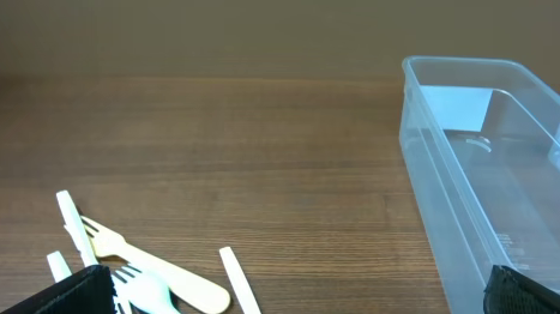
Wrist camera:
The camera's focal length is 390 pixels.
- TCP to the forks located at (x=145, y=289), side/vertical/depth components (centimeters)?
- 10.7 centimetres left / 13.4 centimetres down / 12.6 centimetres forward.
